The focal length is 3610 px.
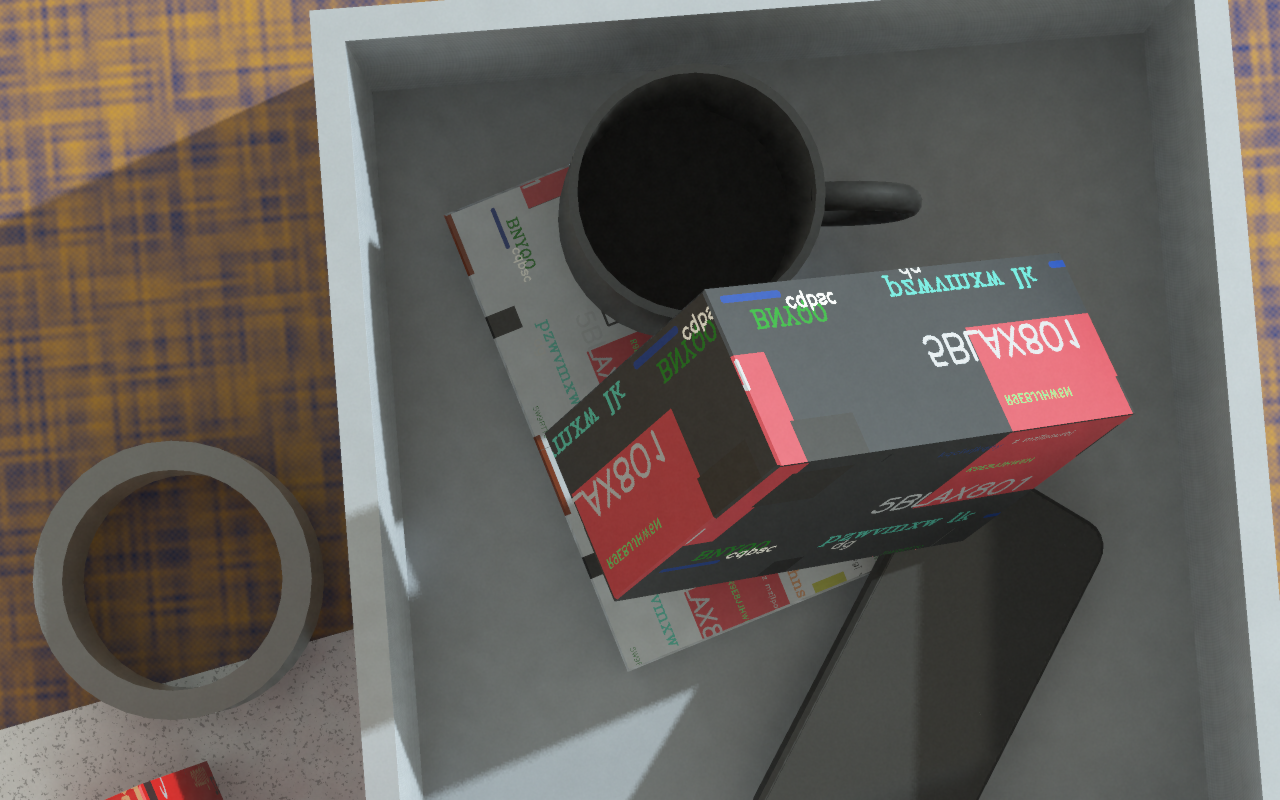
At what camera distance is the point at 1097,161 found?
4.252 feet

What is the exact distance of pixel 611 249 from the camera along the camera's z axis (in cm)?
124.9

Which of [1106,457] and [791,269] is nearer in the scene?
[791,269]

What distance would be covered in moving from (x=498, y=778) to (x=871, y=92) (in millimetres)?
279

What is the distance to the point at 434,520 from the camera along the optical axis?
50.76 inches

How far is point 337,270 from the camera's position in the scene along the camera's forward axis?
1177mm

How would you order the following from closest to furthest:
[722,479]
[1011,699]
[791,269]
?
[722,479] → [791,269] → [1011,699]

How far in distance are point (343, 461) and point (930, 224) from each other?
24.9cm

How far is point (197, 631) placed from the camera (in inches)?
50.86

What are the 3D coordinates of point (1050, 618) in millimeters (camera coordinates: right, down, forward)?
(143, 76, 1261)

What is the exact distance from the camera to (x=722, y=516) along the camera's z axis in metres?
1.097

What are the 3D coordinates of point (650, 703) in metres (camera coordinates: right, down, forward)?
(0.004, 0.108, 1.285)

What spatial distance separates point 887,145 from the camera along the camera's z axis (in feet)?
4.254

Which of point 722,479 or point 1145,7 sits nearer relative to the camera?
point 722,479

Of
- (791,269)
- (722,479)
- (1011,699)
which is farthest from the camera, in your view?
(1011,699)

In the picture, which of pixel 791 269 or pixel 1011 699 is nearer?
pixel 791 269

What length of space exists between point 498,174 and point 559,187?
4.5 cm

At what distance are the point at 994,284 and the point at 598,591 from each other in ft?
0.607

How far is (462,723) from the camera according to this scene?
1285 mm

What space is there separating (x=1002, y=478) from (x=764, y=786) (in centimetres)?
13.9

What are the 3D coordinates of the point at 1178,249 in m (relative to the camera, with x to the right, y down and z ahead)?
(0.187, -0.052, 1.255)

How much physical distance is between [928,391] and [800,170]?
113 millimetres

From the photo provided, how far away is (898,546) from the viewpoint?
121.2 cm
